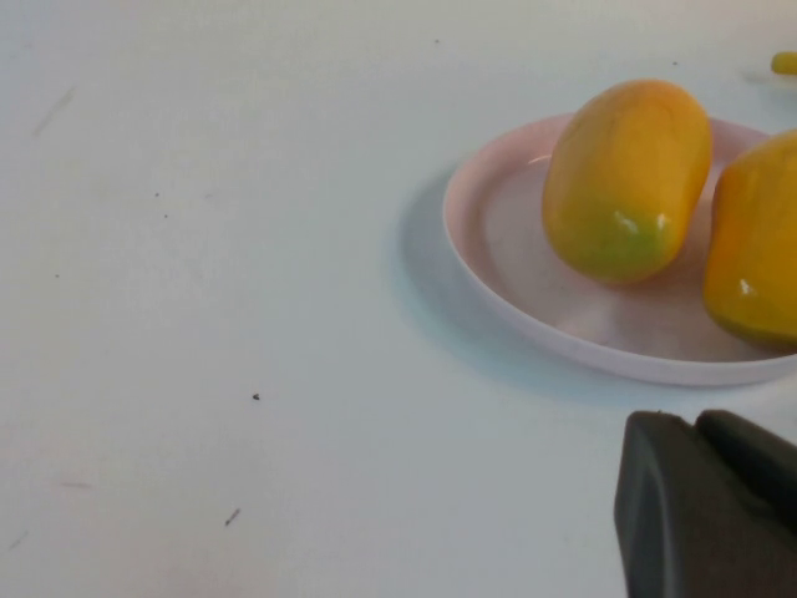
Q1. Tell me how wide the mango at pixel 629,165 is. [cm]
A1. About 6.3cm.

